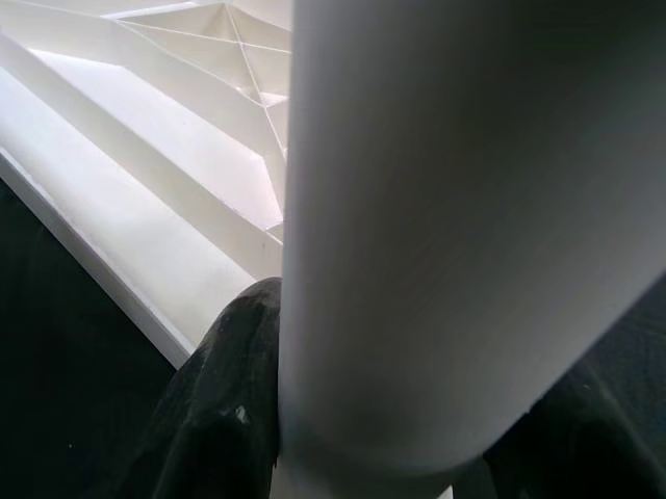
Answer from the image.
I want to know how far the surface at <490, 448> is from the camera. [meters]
0.062 meters.
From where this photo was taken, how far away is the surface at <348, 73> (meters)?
0.049 meters.
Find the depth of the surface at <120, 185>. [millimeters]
177 millimeters.
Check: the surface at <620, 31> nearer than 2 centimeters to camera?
Nope.
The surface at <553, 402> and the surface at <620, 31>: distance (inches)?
1.9 inches.
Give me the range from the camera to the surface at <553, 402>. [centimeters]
6.1 centimeters.
